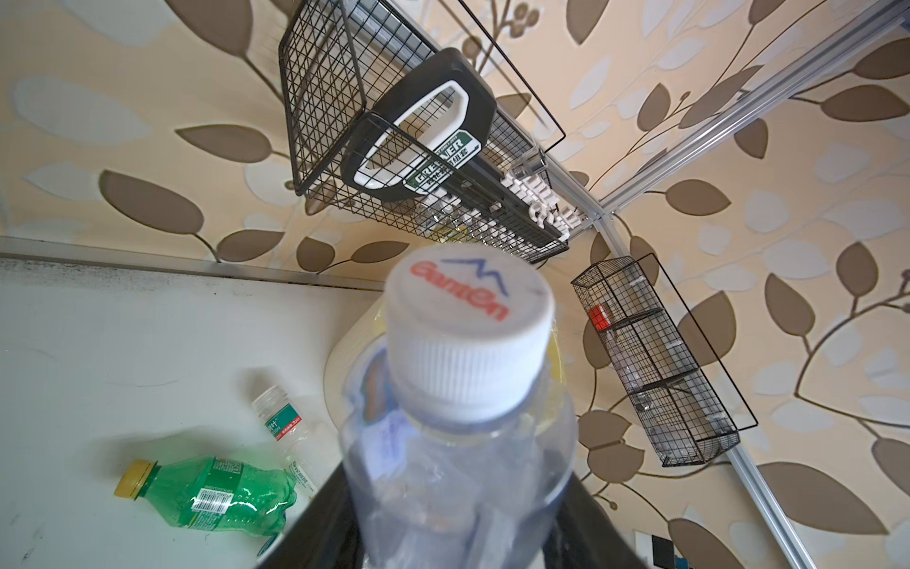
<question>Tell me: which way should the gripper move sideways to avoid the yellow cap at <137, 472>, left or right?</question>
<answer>right</answer>
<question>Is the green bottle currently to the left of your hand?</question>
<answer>yep</answer>
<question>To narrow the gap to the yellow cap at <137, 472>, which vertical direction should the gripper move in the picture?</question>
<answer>down</answer>
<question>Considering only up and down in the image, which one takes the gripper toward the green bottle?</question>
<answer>down</answer>
